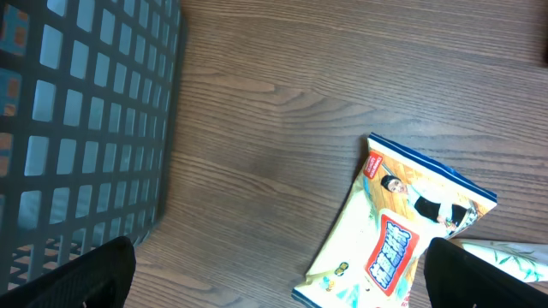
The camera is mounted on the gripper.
Tell me which way, left or right, the TCP should go for the bag near (413, 202).
Right.
What is the distance between the camera and the bag near (413, 202)?
Depth: 281 millimetres.
